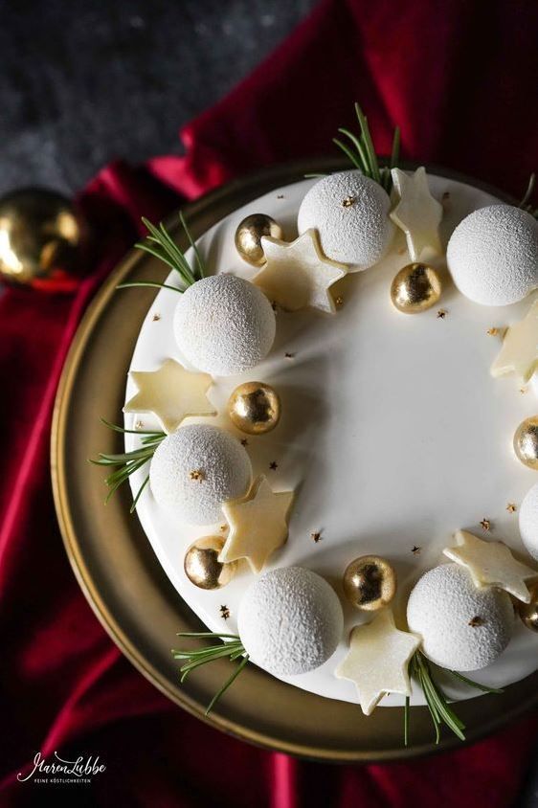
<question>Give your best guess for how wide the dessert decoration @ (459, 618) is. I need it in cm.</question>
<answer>Best guess: 4.1 centimeters.</answer>
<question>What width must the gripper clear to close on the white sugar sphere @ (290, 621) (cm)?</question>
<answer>Probably around 4.1 centimeters.</answer>
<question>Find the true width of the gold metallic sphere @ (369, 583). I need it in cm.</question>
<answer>It measures about 2.1 centimeters.</answer>
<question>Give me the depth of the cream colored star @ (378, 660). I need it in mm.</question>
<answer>I'd say 467 millimeters.</answer>
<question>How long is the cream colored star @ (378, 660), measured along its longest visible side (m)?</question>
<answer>Looks like 0.041 meters.</answer>
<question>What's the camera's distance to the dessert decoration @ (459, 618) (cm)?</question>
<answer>Its depth is about 45.6 centimeters.</answer>
